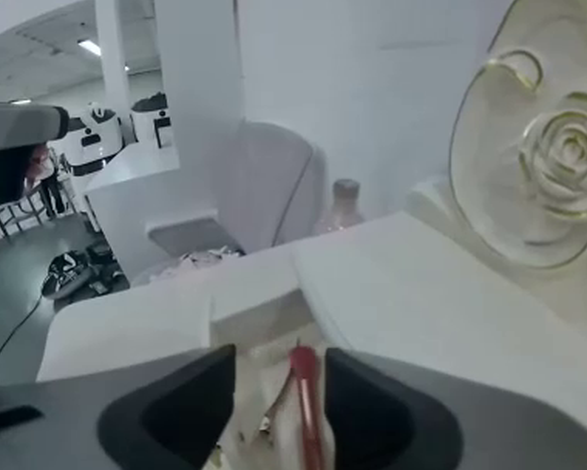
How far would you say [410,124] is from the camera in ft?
0.728

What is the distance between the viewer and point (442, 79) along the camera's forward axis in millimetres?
173

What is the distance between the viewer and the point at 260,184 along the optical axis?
0.554m

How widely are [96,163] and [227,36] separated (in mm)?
2072

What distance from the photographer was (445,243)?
17.7 cm

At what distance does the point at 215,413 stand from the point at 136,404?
3.8 centimetres

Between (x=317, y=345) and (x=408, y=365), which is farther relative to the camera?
(x=317, y=345)

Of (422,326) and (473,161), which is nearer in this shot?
(422,326)

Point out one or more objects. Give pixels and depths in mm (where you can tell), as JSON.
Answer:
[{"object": "slim red makeup stick", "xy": [306, 432]}, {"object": "drawer", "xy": [246, 309], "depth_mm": 154}]

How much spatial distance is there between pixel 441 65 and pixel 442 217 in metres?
0.142

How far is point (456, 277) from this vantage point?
144 mm

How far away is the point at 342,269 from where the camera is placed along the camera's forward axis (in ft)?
0.513

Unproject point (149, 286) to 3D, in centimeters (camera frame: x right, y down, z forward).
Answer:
(-18.5, 6.7, 26.5)

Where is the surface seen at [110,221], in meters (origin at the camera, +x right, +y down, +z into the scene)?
(-0.670, -0.049, 0.714)

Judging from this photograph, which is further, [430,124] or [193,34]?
[193,34]

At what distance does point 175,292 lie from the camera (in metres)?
0.259

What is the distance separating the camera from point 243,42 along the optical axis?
1.930ft

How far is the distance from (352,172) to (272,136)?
0.868 ft
